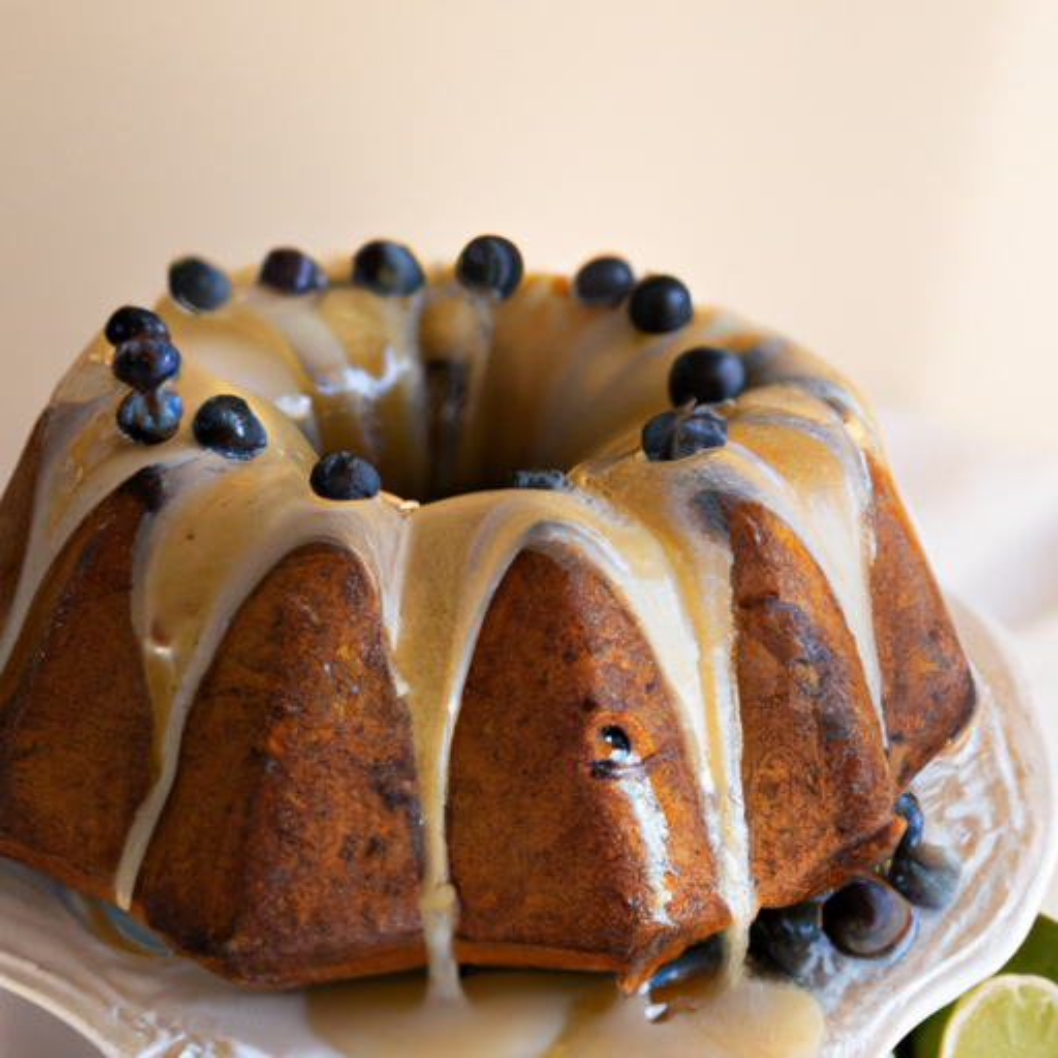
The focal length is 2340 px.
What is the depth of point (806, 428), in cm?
43.3
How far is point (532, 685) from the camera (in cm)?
39.4
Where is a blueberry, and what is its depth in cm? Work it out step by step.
Pixel: (866, 918)
Endpoints: (823, 920), (914, 916)
Size in the image = √((914 - 823)² + (920 - 916)²) = 91 px
Real size ≈ 1.6 cm
Distance from the camera = focal length × real size / size in the image = 2340 × 1.6 / 91 = 41.1 cm
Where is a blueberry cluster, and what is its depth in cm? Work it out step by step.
Pixel: (862, 906)
Endpoints: (763, 959), (953, 856)
Size in the image = √((953 - 763)² + (959 - 856)²) = 216 px
Real size ≈ 3.8 cm
Distance from the camera = focal length × real size / size in the image = 2340 × 3.8 / 216 = 41.2 cm
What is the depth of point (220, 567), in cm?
40.0
